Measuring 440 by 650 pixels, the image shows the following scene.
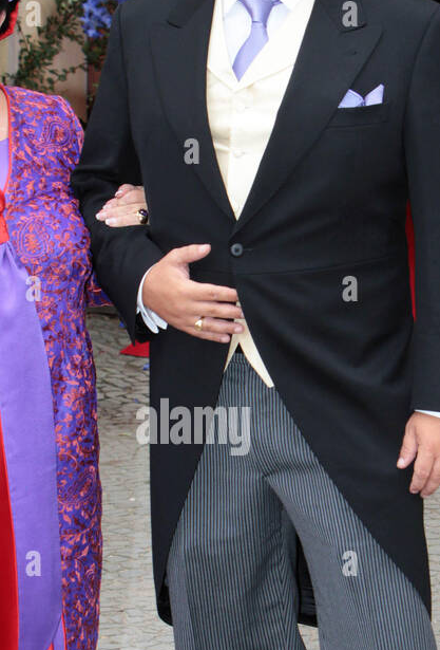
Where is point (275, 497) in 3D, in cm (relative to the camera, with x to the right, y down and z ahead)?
(9, 28, 677)

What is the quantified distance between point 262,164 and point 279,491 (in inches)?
22.4

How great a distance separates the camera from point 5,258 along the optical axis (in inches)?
257

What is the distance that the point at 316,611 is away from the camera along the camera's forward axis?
7008mm

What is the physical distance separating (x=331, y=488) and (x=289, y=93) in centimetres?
64

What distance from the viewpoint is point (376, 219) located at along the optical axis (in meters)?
6.61

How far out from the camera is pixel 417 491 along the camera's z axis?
6.71 meters

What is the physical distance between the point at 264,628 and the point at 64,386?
56 cm

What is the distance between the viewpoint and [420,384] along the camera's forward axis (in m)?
6.54

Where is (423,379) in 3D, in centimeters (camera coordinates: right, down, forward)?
(32, 9, 653)

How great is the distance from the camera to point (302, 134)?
6.45m

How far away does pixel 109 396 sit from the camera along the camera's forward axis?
1513 centimetres

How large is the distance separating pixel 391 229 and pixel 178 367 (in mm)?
418

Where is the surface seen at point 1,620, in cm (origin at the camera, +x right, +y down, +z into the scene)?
(-35, 47, 661)

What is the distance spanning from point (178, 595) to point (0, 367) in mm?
642

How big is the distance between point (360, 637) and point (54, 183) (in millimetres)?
898

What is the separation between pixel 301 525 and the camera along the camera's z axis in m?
6.69

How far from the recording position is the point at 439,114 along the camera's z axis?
6.42 meters
